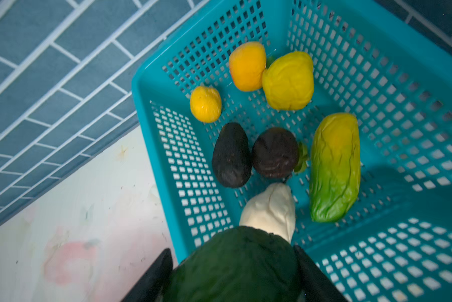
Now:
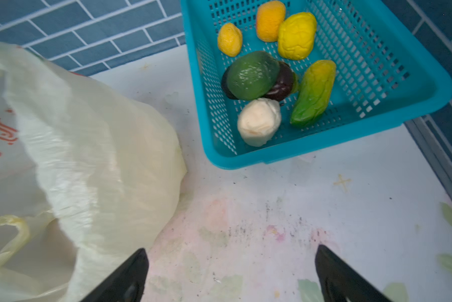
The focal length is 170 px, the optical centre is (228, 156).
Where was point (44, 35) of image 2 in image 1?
[8, 159]
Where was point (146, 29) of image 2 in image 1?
[110, 111]
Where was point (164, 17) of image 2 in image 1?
[126, 94]
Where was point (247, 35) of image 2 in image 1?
[225, 85]
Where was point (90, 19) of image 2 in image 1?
[48, 127]
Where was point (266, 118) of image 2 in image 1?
hidden
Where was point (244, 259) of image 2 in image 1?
out of view
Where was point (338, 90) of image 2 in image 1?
[368, 147]
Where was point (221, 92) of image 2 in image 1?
[212, 179]
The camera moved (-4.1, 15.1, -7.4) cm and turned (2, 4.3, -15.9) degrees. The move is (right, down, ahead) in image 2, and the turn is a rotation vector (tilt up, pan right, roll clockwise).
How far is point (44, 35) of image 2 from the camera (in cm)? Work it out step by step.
Same point in image 1: (8, 159)
Lens distortion: small, but non-square pixels can throw off triangulation
Depth by eye ≈ 40.4 cm
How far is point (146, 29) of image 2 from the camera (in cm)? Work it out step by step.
Same point in image 1: (110, 111)
Lens distortion: small, but non-square pixels can throw off triangulation
Depth by eye ≈ 42.3 cm
